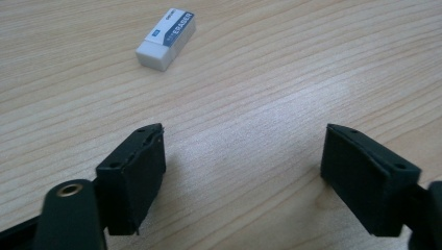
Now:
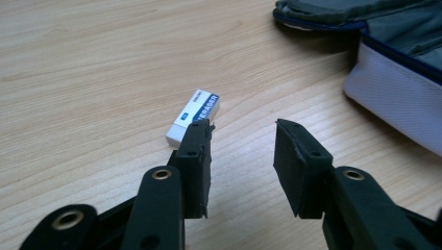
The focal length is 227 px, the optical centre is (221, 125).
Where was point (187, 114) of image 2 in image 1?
[158, 30]
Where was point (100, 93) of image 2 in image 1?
[65, 19]
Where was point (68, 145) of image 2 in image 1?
[29, 68]
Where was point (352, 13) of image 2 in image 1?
out of view
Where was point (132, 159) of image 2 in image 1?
[101, 80]
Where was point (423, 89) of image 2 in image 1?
out of view
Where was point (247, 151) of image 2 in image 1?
[224, 69]
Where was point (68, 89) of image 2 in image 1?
[27, 15]
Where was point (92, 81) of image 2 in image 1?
[55, 8]
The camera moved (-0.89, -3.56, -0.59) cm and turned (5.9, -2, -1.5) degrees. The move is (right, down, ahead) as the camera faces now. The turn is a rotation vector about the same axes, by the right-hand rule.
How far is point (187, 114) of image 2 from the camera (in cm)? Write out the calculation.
Match in image 1: (158, 30)
Lens distortion: small
Without the rotation = (158, 30) rotated by (-5.9, 2, 1.5) degrees = (171, 56)
Shift in y = 56 - 114 = -58 px
Pixels from centre = 56 - 125 = -69 px
Depth = (focal length × move down - pixels from centre × move ahead) / shift = (227 × (-3.56) - (-69) × (-0.59)) / (-58) = (-808.12 - 40.71) / (-58) = -848.83 / (-58) = 14.6 cm
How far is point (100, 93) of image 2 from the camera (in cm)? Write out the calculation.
Match in image 1: (65, 19)
Lens distortion: small
Without the rotation = (65, 19) rotated by (-5.9, 2, 1.5) degrees = (85, 45)
Shift in y = 45 - 93 = -48 px
Pixels from centre = 45 - 125 = -80 px
Depth = (focal length × move down - pixels from centre × move ahead) / shift = (227 × (-3.56) - (-80) × (-0.59)) / (-48) = (-808.12 - 47.2) / (-48) = -855.32 / (-48) = 17.8 cm
